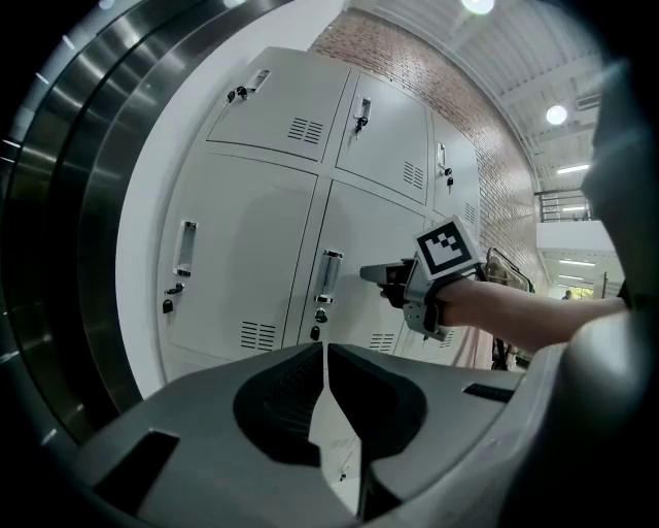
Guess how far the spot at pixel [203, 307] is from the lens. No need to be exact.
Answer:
Approximately 250 millimeters
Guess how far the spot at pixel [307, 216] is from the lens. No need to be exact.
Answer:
Approximately 297 millimeters
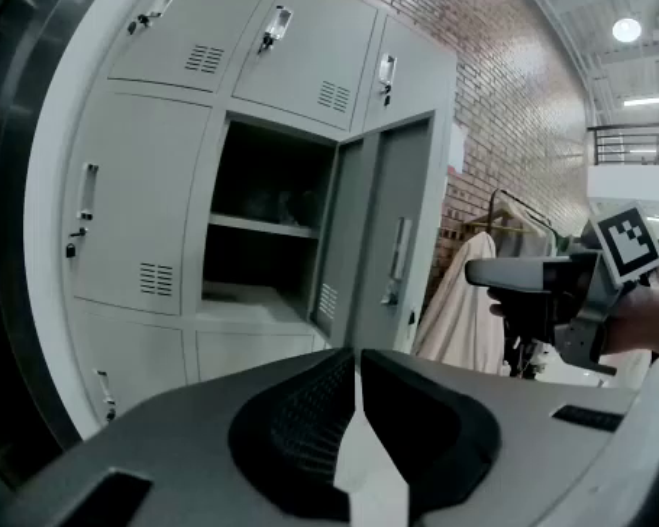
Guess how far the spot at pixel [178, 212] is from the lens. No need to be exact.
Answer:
Approximately 379 millimeters
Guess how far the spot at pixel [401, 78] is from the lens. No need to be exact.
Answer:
Approximately 439 millimeters
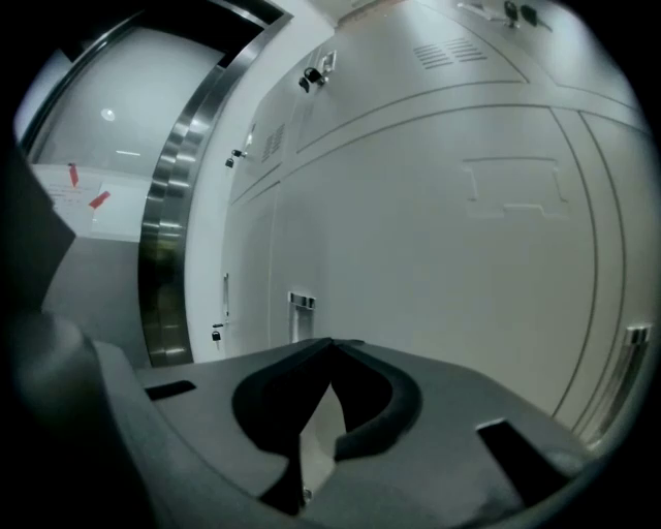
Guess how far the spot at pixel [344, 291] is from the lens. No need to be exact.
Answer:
Approximately 130 millimeters
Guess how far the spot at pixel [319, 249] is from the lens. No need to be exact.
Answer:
Approximately 150 millimeters
